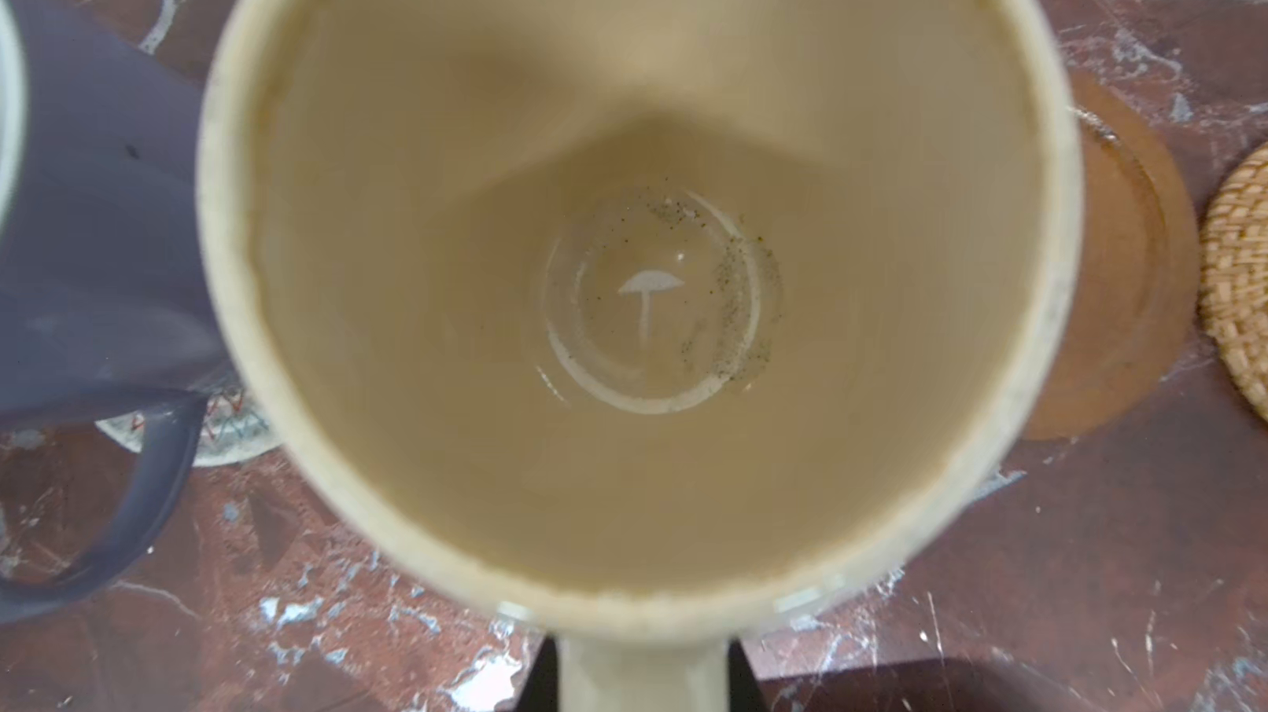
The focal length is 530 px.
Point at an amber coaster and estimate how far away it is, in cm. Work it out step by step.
Location: (1137, 280)
Edges: (1102, 423), (1143, 119)
Apparent span = √((1143 − 1102)² + (423 − 119)²) = 307 px
Real span ≈ 8.9 cm
Depth = focal length × real span ÷ apparent span = 530 × 8.9 ÷ 307 = 15.4 cm
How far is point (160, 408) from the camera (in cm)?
13.7
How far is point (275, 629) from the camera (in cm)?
16.3
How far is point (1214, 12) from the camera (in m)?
0.18
